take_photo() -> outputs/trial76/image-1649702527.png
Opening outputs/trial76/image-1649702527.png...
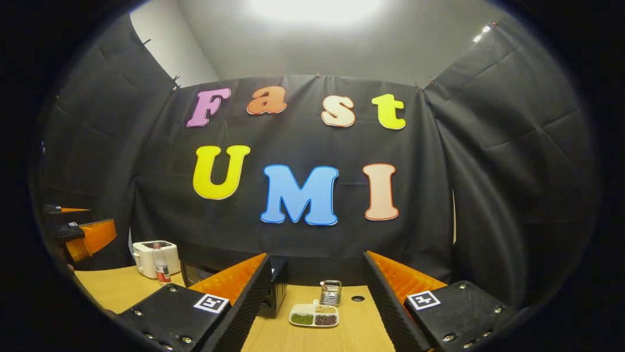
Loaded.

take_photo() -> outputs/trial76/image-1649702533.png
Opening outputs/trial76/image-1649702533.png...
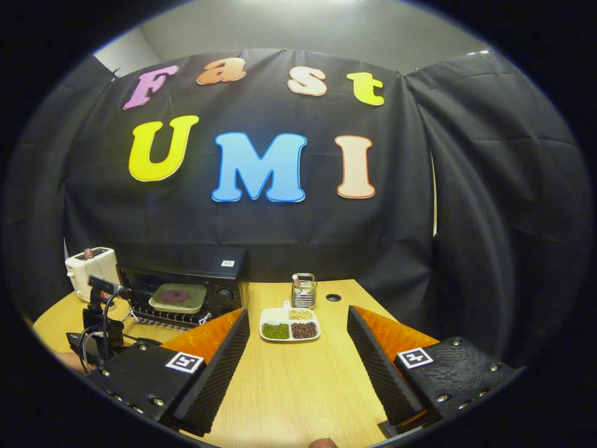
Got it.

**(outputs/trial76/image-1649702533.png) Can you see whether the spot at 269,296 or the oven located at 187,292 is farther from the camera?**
the spot at 269,296

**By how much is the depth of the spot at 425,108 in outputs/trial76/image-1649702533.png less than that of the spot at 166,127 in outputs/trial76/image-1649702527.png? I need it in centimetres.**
27.1 centimeters

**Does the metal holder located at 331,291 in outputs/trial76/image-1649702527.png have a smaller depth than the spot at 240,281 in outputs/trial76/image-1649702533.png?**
no

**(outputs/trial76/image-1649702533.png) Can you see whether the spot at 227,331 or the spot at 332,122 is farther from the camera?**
the spot at 332,122

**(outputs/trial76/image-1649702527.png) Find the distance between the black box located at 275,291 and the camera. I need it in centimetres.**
43.4 centimeters

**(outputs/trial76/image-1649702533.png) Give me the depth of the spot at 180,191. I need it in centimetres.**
65.6 centimeters

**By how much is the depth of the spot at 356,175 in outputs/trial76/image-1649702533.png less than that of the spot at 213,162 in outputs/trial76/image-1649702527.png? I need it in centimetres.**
14.4 centimeters

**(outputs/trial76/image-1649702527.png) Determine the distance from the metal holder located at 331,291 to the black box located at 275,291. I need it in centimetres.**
23.0 centimeters

